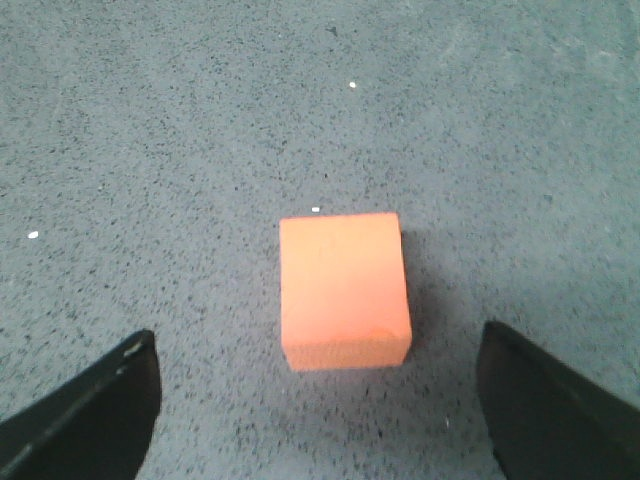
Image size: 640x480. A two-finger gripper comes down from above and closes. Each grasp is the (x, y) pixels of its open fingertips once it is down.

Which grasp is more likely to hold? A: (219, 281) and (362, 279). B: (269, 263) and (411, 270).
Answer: B

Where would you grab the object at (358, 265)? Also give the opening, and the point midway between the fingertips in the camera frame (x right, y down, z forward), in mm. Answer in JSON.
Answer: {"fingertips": [[265, 300], [419, 290]], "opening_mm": 81, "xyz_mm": [13, 36, 259]}

